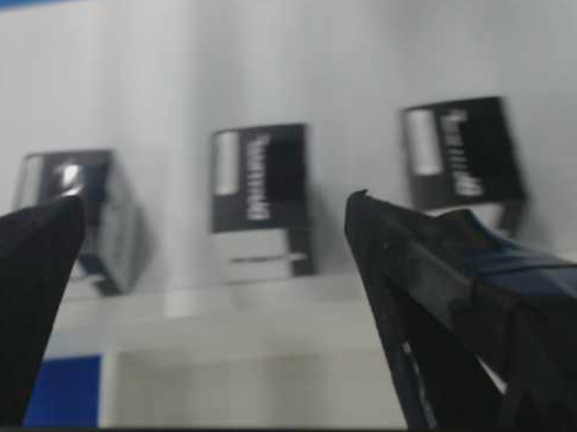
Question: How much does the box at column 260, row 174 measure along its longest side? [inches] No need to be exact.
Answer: 3 in.

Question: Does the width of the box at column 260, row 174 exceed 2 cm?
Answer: Yes.

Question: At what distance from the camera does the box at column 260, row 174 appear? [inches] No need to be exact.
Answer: 14 in.

